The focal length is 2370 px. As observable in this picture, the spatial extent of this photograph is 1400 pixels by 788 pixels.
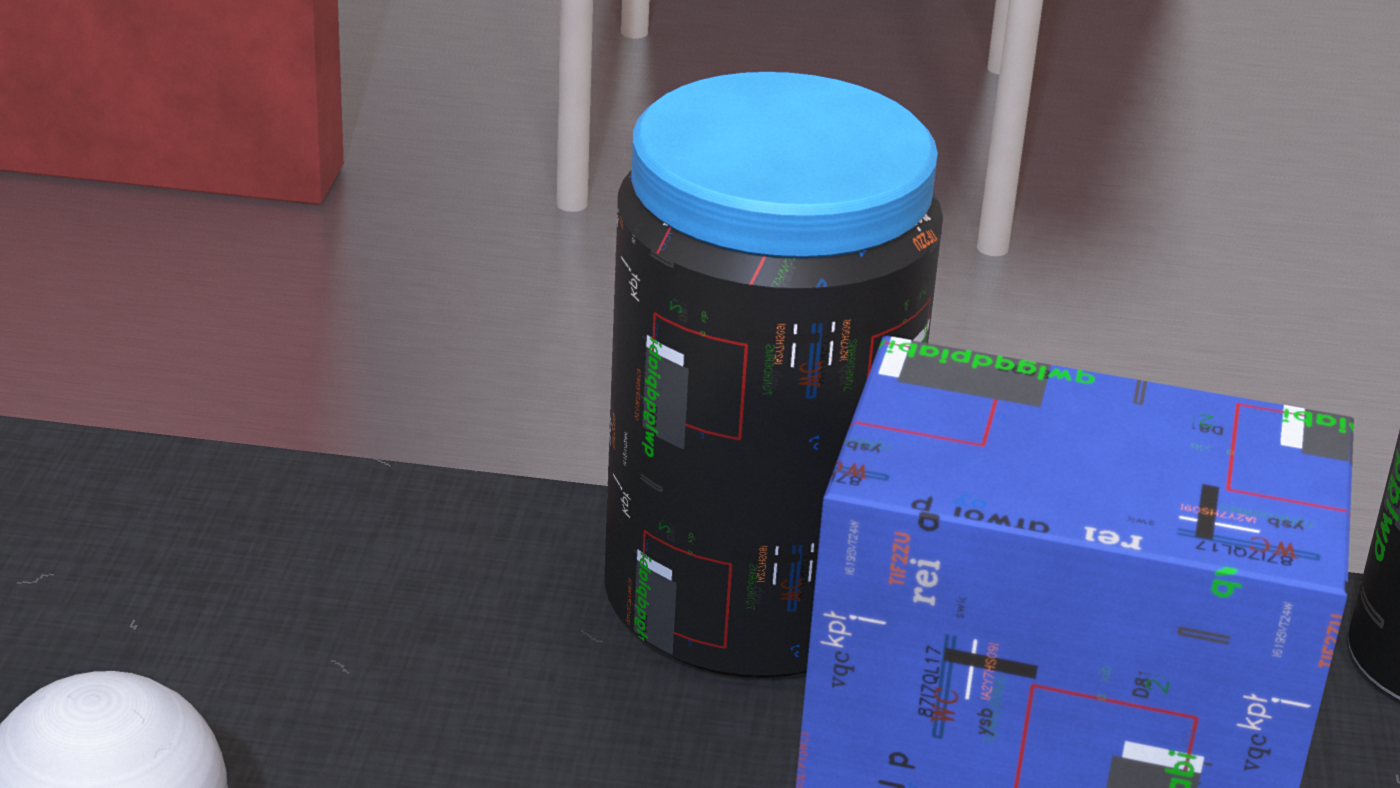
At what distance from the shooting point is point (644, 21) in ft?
8.023

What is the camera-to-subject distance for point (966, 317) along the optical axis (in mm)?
2013

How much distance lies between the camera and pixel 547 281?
2028mm

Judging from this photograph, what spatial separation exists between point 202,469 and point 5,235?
141.9 cm

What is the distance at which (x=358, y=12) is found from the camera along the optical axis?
247.1cm

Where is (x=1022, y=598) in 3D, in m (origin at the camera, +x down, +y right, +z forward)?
(0.037, 0.059, 0.431)

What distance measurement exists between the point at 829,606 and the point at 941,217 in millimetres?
184

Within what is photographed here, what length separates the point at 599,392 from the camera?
1887 millimetres

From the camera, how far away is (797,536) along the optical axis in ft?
2.003

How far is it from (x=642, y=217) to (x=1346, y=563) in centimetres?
22.4

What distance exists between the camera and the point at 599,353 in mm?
1935

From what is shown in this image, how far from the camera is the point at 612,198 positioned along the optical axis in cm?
215.8

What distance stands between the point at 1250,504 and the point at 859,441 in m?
0.072

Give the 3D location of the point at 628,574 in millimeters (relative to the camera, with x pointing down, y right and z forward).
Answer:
(49, -19, 640)

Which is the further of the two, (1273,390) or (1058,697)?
(1273,390)

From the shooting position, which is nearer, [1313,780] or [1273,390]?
[1313,780]
